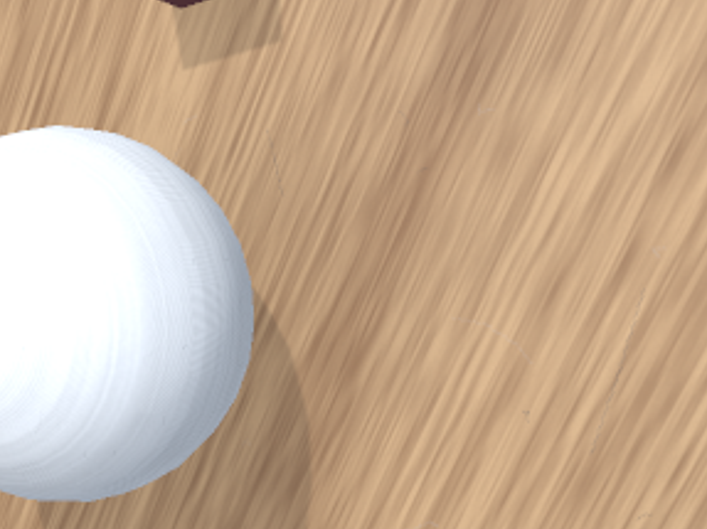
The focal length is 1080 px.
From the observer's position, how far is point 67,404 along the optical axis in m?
0.17

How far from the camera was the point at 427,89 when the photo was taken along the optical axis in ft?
0.69

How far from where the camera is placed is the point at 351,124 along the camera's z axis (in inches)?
8.43

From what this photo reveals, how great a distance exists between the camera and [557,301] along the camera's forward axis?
0.661ft

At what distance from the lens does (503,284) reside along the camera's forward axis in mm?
205

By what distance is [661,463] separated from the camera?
19.6 centimetres

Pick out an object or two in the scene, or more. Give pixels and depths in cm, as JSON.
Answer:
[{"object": "ball", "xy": [65, 313], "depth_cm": 16.3}]
